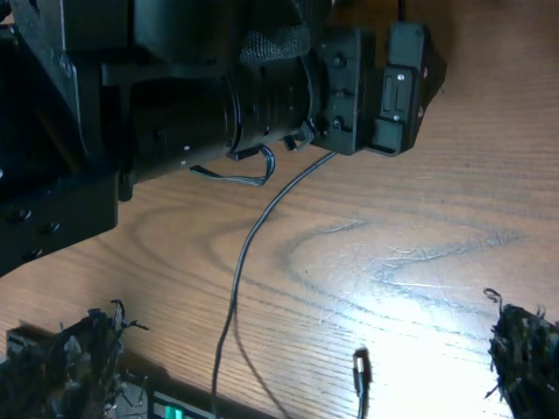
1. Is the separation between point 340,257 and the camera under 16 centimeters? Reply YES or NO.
NO.
